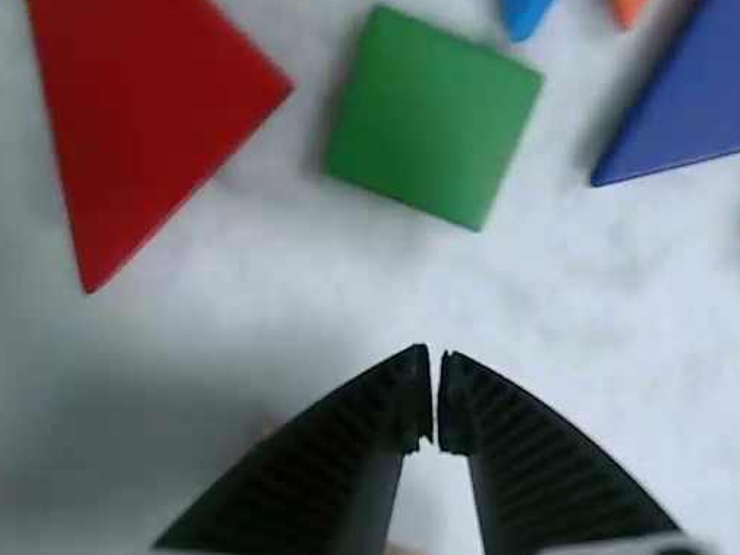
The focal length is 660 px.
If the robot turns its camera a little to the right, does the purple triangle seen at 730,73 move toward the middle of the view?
yes
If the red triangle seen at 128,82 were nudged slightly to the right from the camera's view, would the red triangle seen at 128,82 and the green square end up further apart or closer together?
closer together
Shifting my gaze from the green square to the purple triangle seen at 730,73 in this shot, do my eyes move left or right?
right
